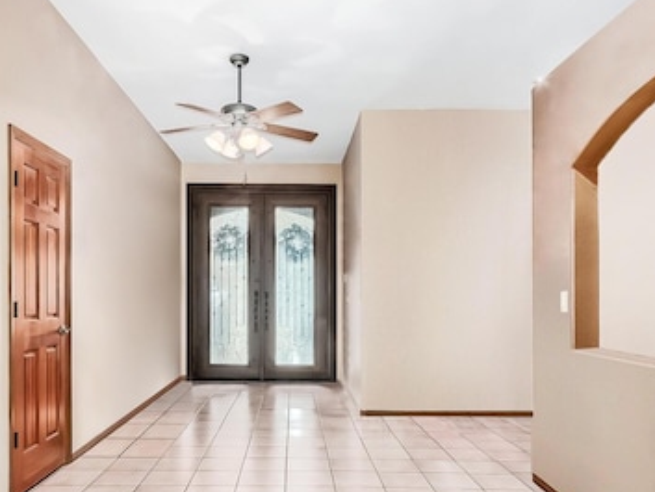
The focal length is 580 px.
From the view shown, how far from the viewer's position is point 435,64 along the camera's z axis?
471 centimetres

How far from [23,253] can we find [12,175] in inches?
17.5

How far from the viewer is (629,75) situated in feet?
9.01

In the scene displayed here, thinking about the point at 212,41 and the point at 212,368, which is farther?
the point at 212,368

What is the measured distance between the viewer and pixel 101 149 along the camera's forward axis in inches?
185

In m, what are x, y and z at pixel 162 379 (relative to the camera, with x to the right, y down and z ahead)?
(-1.94, 1.57, 6.68)

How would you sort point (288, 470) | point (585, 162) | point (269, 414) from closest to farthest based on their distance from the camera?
1. point (585, 162)
2. point (288, 470)
3. point (269, 414)

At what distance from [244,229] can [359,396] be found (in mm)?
3207

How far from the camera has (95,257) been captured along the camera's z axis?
455 centimetres

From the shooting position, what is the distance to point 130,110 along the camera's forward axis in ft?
18.1

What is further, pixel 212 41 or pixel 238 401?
pixel 238 401

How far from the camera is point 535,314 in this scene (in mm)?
3757

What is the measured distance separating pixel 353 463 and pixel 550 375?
1.48 metres

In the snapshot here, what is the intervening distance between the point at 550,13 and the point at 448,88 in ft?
4.57

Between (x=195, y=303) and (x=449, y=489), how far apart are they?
5245 millimetres

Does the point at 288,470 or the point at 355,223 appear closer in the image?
the point at 288,470

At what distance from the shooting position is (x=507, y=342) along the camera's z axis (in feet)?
18.6

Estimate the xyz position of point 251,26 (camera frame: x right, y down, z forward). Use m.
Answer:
(-0.52, -1.46, 4.00)

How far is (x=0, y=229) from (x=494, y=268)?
433 cm

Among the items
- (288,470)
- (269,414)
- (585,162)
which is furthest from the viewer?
(269,414)

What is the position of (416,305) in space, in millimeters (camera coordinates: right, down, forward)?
(867, 593, 5721)

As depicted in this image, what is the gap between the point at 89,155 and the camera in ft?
14.6

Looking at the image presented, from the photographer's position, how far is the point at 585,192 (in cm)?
324
